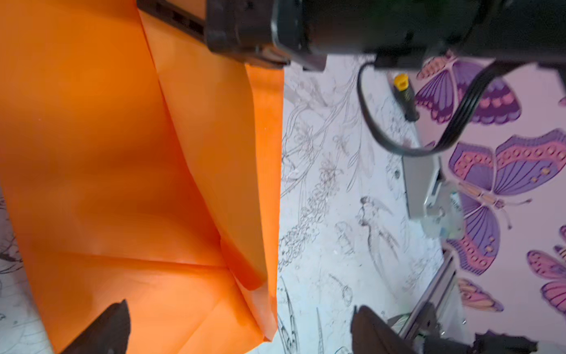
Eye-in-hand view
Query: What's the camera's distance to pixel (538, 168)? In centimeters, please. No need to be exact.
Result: 59 cm
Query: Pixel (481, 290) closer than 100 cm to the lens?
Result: yep
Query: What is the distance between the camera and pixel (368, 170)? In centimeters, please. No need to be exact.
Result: 42 cm
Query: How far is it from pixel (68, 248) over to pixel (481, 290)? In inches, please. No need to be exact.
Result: 31 in
